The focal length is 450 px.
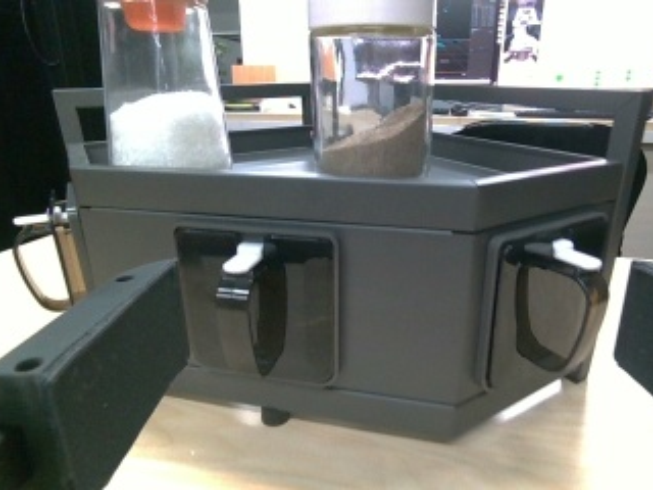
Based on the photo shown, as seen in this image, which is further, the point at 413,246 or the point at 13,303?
the point at 13,303

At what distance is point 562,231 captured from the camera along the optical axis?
0.171 metres

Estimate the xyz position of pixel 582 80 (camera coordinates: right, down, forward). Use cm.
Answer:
(93.7, -60.1, 154.8)

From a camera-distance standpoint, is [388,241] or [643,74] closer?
[388,241]

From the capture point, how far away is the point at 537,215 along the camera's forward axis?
0.167 meters

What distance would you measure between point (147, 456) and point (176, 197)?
0.115 m

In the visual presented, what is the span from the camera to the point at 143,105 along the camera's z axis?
208 millimetres

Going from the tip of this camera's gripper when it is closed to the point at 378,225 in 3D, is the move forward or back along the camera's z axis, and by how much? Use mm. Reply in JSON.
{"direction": "forward", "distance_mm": 53}

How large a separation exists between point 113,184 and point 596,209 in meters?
0.208

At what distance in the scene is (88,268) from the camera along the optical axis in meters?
0.221

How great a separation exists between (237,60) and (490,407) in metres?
4.569

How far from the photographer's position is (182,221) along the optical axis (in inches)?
7.59

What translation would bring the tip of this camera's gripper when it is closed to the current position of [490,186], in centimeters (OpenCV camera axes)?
(3.9, -2.7, 3.8)

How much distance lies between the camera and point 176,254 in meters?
0.198

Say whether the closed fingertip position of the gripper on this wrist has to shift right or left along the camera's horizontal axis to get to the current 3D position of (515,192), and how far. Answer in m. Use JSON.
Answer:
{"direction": "right", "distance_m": 0.051}

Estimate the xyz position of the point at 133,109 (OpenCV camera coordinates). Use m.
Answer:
(-0.087, -0.062, 0.209)

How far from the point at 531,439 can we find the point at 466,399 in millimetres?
49

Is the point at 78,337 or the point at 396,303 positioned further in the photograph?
the point at 396,303

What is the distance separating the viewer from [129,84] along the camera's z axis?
0.209 meters

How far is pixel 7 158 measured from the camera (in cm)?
147.8

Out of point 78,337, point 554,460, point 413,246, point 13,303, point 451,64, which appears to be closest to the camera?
point 78,337

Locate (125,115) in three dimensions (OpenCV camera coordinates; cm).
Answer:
(-9.2, -6.0, 21.1)

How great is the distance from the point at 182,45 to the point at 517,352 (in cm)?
20.2

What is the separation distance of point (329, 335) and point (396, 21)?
13.1 cm

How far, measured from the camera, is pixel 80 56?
1471mm

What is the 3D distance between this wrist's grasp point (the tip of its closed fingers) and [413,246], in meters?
0.052

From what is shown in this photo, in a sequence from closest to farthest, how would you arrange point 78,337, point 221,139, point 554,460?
1. point 78,337
2. point 554,460
3. point 221,139
